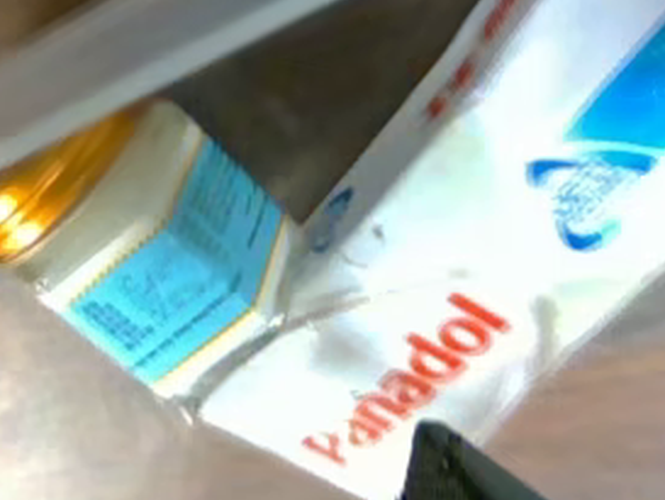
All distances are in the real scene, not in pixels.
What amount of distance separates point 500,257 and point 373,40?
0.05 metres

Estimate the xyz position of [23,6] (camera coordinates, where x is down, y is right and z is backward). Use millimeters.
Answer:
(-48, -60, -144)

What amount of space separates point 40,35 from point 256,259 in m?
0.06

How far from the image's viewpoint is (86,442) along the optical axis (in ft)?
0.66

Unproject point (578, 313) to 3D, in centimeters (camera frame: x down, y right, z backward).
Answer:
(0.9, 3.6, -13.1)

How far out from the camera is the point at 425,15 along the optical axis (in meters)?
0.15

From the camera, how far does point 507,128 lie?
0.382 feet

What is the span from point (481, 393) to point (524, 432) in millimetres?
62

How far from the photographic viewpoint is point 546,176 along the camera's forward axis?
119mm

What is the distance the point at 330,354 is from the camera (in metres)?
0.14

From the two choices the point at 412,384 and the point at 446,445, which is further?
the point at 412,384

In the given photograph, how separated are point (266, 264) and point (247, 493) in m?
0.10

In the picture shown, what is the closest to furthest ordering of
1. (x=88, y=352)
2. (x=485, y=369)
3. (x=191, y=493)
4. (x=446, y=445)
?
(x=446, y=445) → (x=485, y=369) → (x=88, y=352) → (x=191, y=493)

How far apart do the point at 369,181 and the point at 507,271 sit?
0.03 metres

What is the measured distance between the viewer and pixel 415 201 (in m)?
0.12

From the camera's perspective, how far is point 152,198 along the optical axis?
0.12 m

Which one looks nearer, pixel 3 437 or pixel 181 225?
pixel 181 225

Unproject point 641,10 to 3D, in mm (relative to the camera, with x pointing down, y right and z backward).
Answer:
(-30, 38, -107)

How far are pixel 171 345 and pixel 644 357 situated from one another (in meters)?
0.11

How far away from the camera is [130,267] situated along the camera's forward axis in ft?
0.40

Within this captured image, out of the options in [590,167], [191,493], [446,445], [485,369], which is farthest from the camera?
[191,493]

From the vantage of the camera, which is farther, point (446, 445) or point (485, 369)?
point (485, 369)

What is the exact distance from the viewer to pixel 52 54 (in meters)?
0.15
